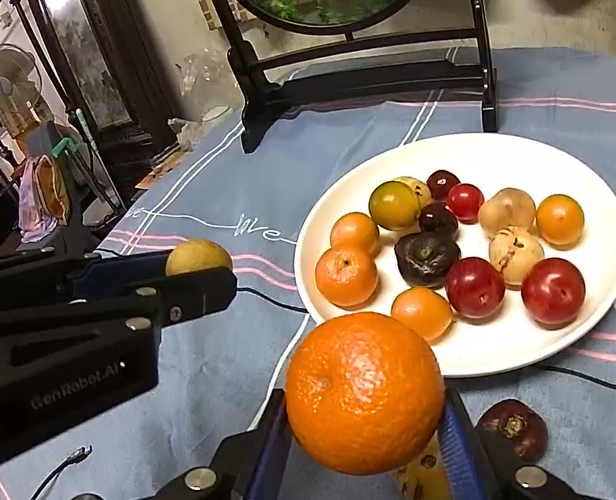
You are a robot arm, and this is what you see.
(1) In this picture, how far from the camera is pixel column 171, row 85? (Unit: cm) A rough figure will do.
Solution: It's 157 cm away.
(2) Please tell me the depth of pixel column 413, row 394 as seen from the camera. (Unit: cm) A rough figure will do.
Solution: It's roughly 9 cm from the lens.
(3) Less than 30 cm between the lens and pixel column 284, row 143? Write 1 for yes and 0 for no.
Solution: 0
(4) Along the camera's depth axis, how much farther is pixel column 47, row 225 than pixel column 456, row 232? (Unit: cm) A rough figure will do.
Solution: I'd say 151 cm.
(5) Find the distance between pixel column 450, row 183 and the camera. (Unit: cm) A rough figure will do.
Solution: The camera is 33 cm from pixel column 450, row 183.
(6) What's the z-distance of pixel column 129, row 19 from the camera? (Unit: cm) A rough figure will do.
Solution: I'd estimate 133 cm.
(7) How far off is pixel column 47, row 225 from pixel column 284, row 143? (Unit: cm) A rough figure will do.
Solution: 181 cm or so.
